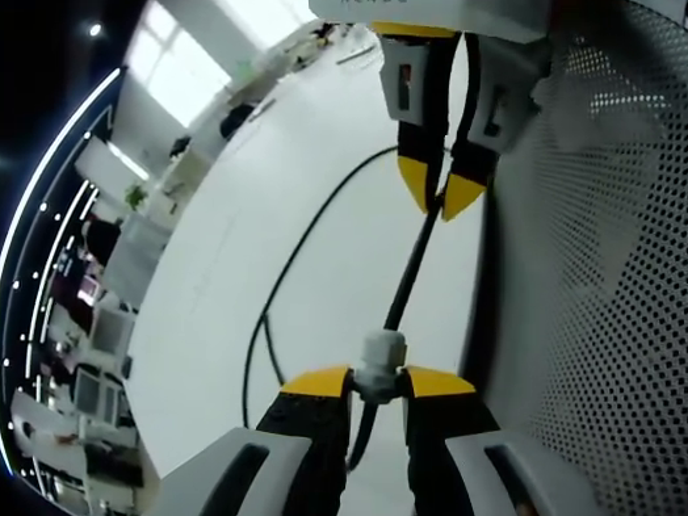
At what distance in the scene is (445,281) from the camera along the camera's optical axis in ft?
0.864

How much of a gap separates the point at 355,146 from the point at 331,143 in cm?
8.3

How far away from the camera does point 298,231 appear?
17.82 inches

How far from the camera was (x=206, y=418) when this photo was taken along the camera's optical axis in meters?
0.382

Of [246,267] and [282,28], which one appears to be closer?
[246,267]

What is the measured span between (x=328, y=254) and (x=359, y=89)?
49.5cm

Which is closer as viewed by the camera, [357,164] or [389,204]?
[389,204]

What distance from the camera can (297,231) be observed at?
1.491 feet

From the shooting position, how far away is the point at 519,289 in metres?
0.215

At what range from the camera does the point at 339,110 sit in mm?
617

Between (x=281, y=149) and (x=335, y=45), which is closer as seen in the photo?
(x=281, y=149)

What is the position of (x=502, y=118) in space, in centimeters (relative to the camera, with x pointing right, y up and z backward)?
(6.8, 6.1, -9.6)

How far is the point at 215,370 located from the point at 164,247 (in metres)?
1.172

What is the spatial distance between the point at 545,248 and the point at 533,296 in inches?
1.81

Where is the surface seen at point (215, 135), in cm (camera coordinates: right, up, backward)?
(-82.3, 74.2, -149.3)

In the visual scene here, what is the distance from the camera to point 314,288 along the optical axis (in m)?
0.368

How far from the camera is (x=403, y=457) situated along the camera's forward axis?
0.202 m
